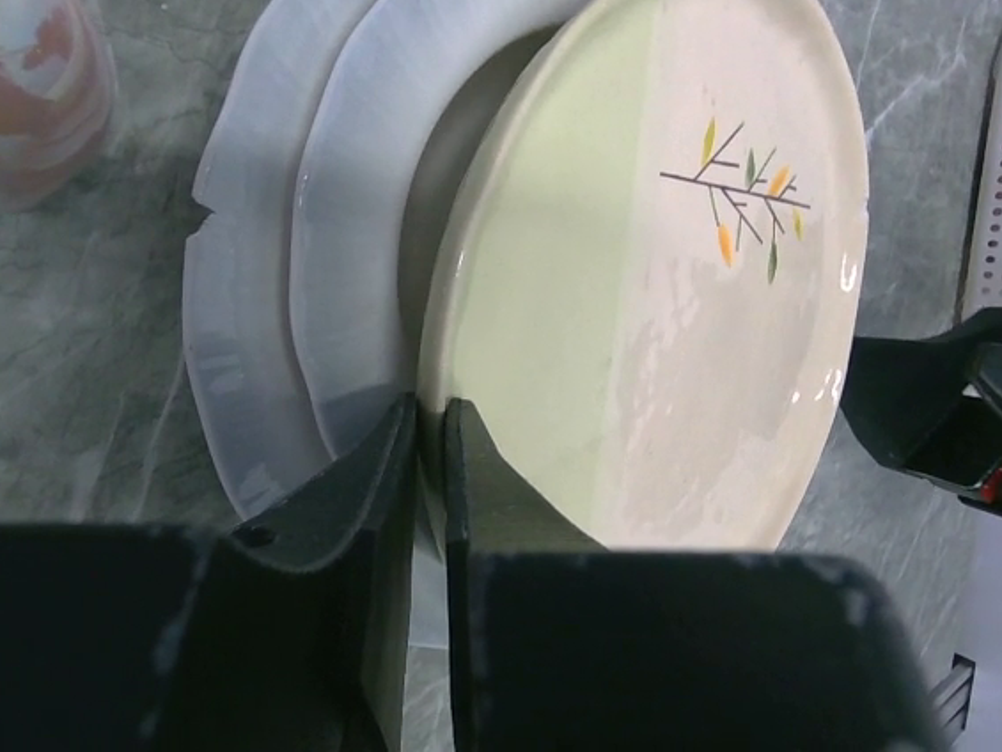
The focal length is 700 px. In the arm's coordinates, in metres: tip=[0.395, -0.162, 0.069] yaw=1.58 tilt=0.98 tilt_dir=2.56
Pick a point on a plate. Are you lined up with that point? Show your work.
Plate: pixel (646, 289)
Where the gripper would land, going straight down: (315, 374)
Offset right in the image ≈ 0.069 m
Offset up in the image ≈ 0.025 m
Image right, in the arm's axes = (cos(yaw), sin(yaw)) = (cos(1.58), sin(1.58)) = (-0.009, 1.000)
Image up, in the arm's axes = (-sin(yaw), cos(yaw)) = (-1.000, -0.009)
Move = offset right * image right + offset up * image up = 0.069 * (-0.009, 1.000) + 0.025 * (-1.000, -0.009) = (-0.026, 0.069) m
Target = tip + move = (0.395, -0.162) + (-0.026, 0.069) = (0.369, -0.093) m
Distance to move = sqrt((-0.026)^2 + 0.069^2) = 0.074 m
Lined up (within 0.02 m)? 0.074 >= 0.02, so no
